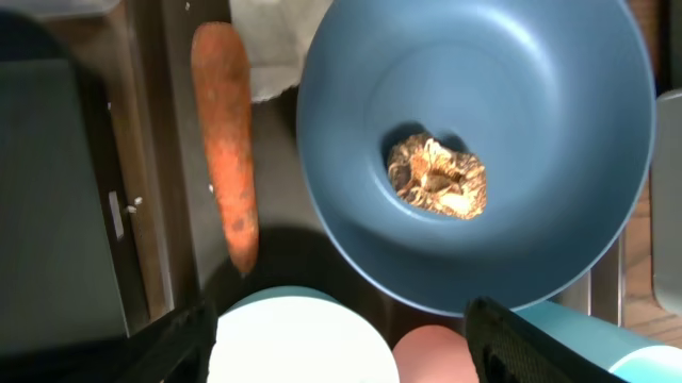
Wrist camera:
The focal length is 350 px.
- If only the left half of the picture were kept, would the carrot be cropped out?
- no
- Drag the carrot horizontally toward the nearest side edge of the frame. Which of its sides is at the front, left or right?
- left
